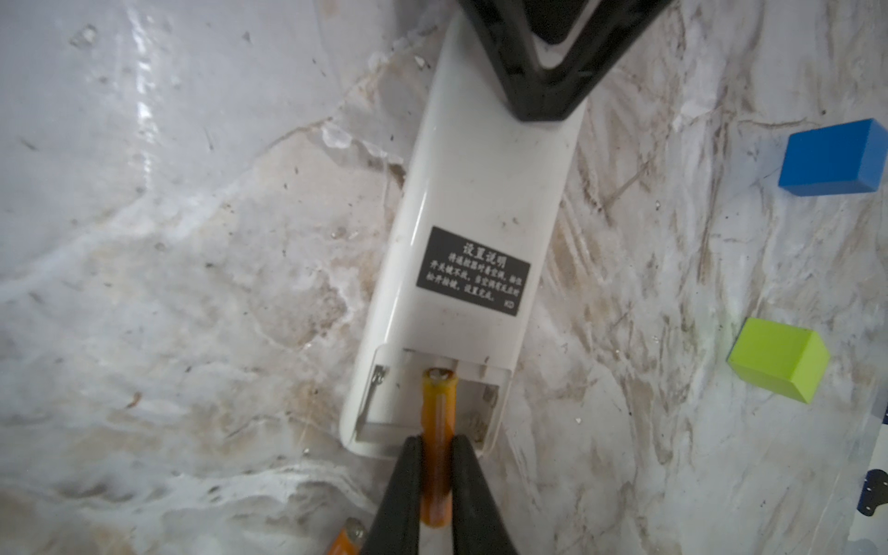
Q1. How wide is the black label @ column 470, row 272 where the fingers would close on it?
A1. Roughly 1.7 centimetres.

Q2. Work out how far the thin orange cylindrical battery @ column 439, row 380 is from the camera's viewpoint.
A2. Roughly 9.0 centimetres.

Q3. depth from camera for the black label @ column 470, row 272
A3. Roughly 9.5 centimetres.

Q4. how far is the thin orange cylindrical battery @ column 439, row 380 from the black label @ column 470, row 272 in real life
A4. Roughly 3.1 centimetres.

